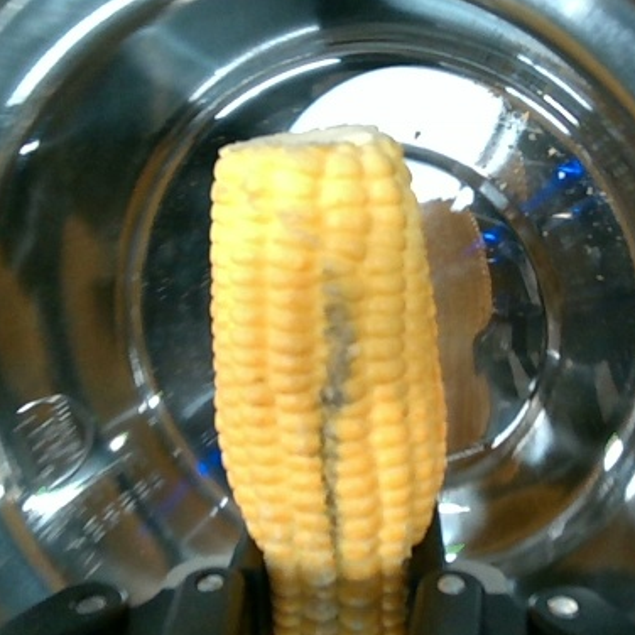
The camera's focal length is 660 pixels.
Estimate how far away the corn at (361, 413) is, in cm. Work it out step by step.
Actual size ≈ 4.2 cm
Opposite edges: (218, 428), (444, 405)
Apparent size = sqrt((444 - 218)^2 + (428 - 405)^2) = 227 px
Depth = focal length * actual size / apparent size = 660 * 4.2 / 227 = 12.2 cm
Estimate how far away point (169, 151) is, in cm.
22.5
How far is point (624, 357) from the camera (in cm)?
21.9
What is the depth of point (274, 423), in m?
0.114
